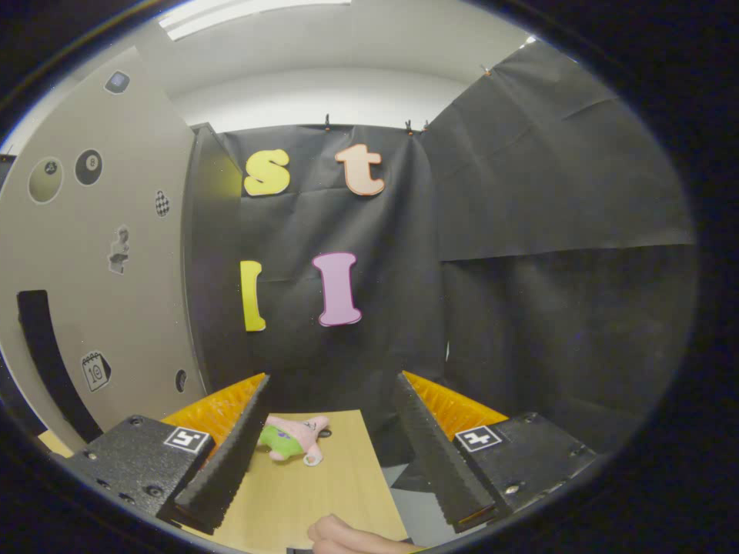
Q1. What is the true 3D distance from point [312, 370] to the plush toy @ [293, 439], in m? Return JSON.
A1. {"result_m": 0.423}

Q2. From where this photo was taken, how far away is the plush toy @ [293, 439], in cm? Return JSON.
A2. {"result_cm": 51.2}

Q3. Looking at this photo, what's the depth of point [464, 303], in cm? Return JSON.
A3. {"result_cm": 85.8}

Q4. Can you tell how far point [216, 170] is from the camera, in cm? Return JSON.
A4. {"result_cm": 44.1}

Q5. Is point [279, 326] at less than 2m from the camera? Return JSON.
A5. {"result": true}

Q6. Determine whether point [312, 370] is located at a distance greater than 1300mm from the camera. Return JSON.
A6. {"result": false}

